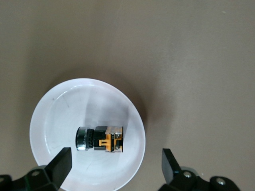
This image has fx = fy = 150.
left or right from the jaws to the orange switch at pixel (102, 139):
left
the small white plate at pixel (51, 115) forward separation from the fingertips along the gripper's axis (cm):
9.6
lateral and vertical gripper move to the small white plate at pixel (51, 115) (cm):
left by 11.6, up by 1.6
the orange switch at pixel (102, 139) approach depth from the jaw tips (cm):
5.0
